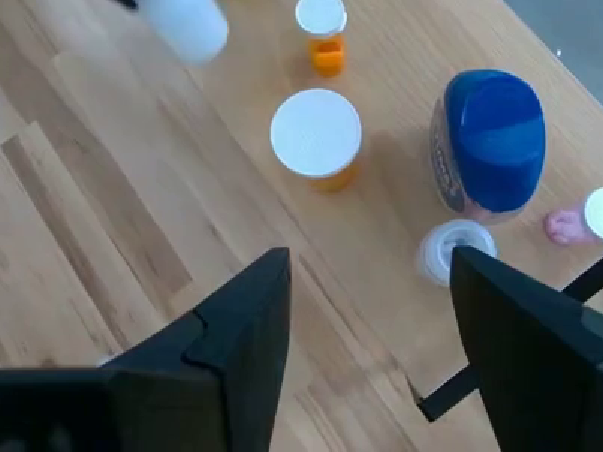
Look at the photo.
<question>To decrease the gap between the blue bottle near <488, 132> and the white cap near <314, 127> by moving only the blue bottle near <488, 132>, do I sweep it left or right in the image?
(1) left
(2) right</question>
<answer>1</answer>
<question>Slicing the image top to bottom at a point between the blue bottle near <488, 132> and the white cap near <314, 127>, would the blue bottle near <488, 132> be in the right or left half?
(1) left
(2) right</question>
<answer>2</answer>
